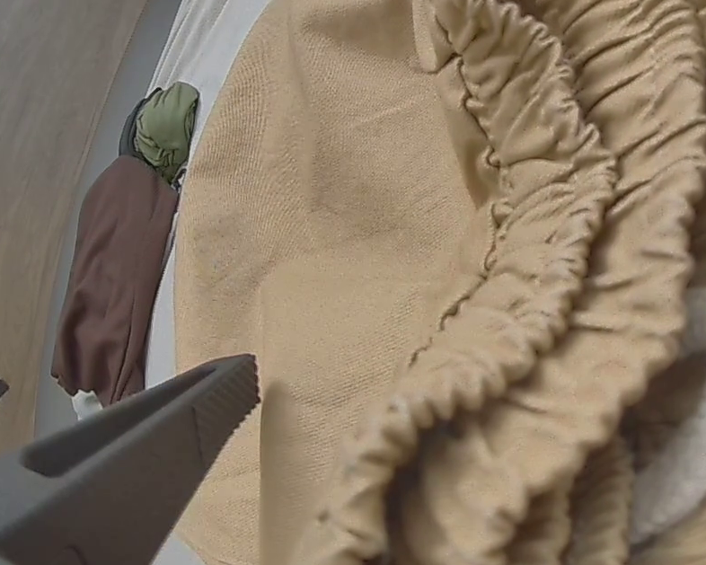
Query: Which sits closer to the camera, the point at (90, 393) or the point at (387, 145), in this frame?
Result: The point at (387, 145)
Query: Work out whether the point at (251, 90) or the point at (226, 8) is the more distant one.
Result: The point at (226, 8)
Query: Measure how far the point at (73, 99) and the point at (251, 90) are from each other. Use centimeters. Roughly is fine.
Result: 100 cm
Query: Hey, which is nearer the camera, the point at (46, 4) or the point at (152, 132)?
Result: The point at (152, 132)
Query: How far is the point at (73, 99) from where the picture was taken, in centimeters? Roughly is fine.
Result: 93 cm
